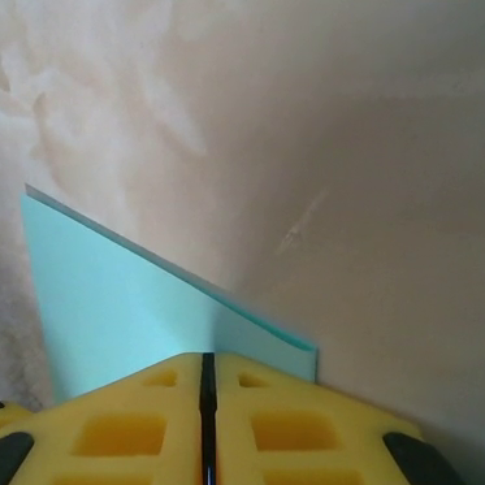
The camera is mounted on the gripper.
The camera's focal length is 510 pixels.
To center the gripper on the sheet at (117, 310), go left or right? Left
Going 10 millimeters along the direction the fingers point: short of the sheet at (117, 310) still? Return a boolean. True
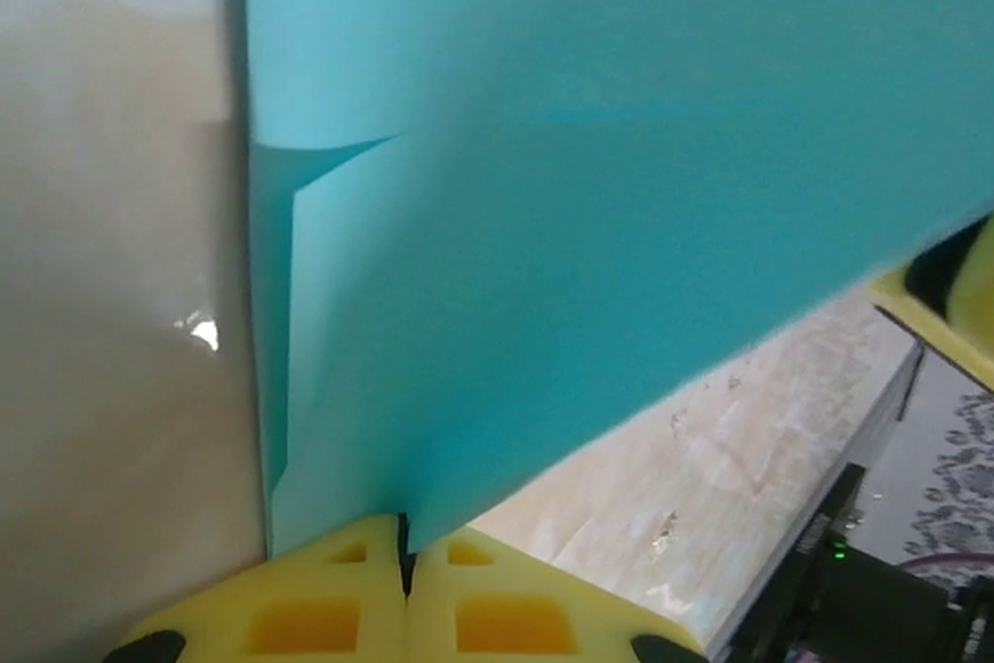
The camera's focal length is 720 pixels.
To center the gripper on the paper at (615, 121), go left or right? Right
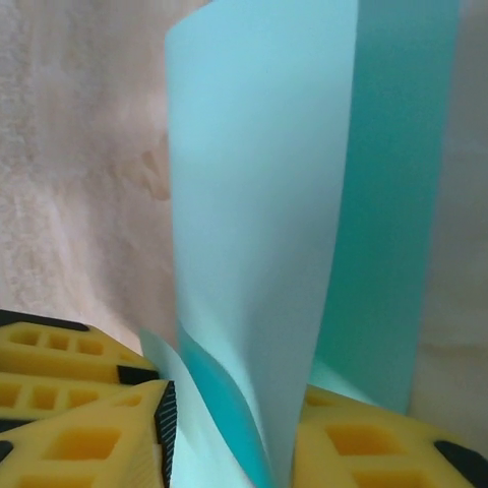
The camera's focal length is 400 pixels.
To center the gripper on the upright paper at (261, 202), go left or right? Right
